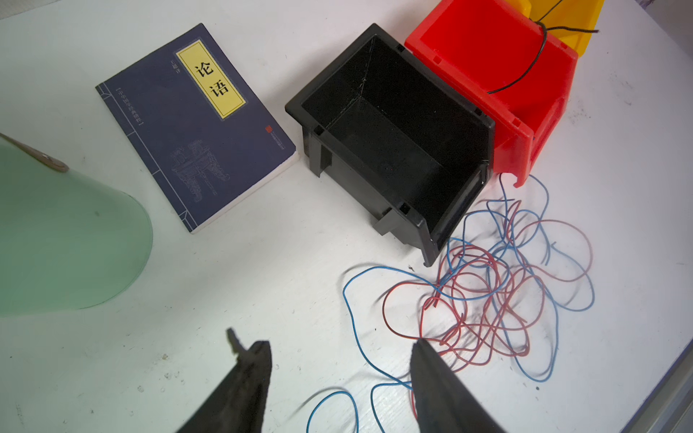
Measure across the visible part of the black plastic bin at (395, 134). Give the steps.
True span ≈ 18.1 cm
Edges: (315, 77), (470, 204)
Apparent span = sqrt((470 - 315)^2 + (204 - 77)^2) = 200 px
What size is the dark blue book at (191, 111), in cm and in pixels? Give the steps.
True span ≈ 18.5 cm
Edges: (152, 52), (246, 195)
Apparent span = sqrt((246 - 152)^2 + (195 - 52)^2) = 171 px
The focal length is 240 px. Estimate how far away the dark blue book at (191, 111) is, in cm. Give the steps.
Depth = focal length * true span / apparent span = 240 * 18.5 / 171 = 26.0 cm
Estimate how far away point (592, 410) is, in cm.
24.2
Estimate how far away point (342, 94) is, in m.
0.252
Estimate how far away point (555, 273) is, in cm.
27.1
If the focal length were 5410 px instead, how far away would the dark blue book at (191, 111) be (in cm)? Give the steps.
Depth = focal length * true span / apparent span = 5410 * 18.5 / 171 = 585.3 cm
